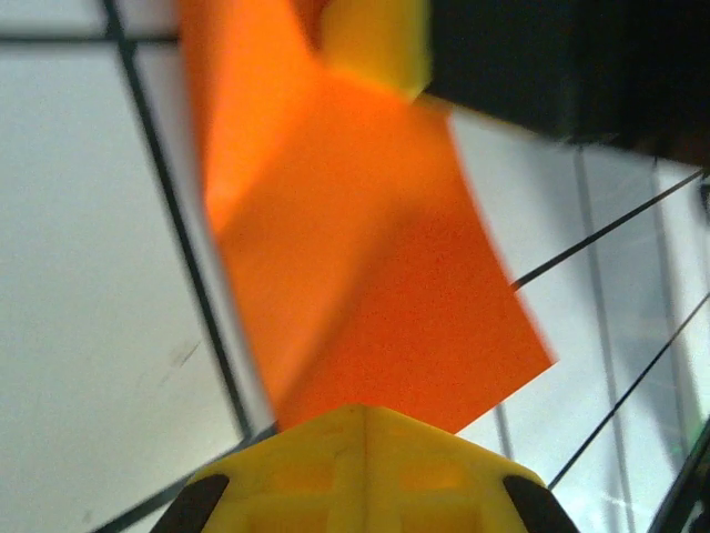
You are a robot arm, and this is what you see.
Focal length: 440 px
Q1. Does the surface at (255, 47) appear deeper in the image than the surface at (688, 214)?
A1. no

Q2. nearer the camera? the surface at (82, 120) or the surface at (666, 433)
A2. the surface at (82, 120)

Q3. Is it the case that the surface at (466, 375) lies farther from the camera than the surface at (223, 223)?
A3. yes

Q4. How far away does the surface at (384, 63) sit from the point where this was shot?
A4. 0.11 metres

